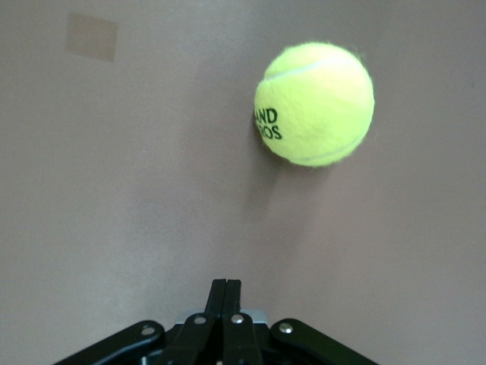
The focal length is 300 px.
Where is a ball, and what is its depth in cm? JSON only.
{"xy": [314, 99], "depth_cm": 13.1}
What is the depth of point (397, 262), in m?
0.217
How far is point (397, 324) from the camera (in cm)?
22.7
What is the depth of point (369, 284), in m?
0.220
